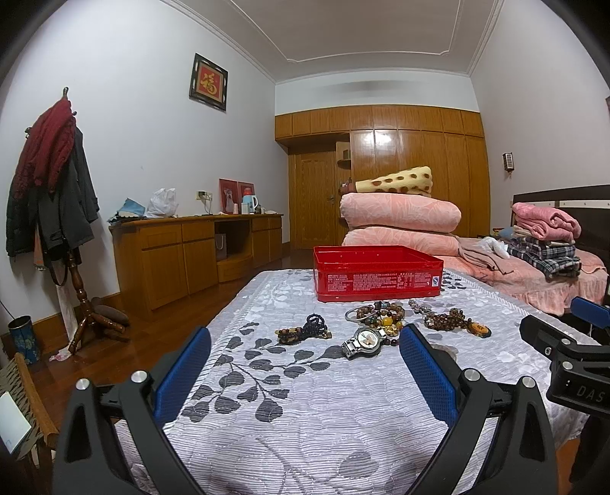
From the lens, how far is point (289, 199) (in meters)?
4.327

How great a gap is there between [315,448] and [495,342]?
9.97 inches

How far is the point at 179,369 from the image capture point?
0.073 metres

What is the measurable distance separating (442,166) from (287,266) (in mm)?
2720

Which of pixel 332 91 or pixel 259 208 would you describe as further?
pixel 332 91

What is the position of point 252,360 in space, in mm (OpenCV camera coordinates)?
(-55, 105, 224)

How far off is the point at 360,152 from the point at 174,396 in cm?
373.6

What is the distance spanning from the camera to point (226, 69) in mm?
2199

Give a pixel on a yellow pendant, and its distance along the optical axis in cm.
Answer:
(479,329), 24.0 cm

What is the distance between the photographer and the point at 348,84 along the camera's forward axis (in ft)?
10.196

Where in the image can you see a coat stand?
[77,283]

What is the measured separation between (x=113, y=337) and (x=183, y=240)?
881 mm

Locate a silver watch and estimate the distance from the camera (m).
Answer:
[364,342], 0.231 m

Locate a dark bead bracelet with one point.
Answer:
(305, 329)

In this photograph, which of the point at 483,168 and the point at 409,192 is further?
the point at 483,168

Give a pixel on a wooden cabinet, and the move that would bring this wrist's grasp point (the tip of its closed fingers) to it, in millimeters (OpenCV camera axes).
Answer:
[191, 251], offset (-874, -94, 1519)

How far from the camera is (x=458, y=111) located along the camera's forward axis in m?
2.591

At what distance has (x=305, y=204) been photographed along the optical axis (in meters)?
4.198

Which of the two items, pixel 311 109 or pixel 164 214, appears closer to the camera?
pixel 164 214

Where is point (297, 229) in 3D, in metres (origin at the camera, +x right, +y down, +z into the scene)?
(-0.150, -0.548, 4.344)

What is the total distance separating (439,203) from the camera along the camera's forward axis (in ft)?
3.394

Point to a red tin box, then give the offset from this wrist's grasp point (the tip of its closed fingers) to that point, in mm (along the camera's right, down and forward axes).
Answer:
(377, 277), offset (124, -3, 257)

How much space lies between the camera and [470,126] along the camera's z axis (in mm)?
2580
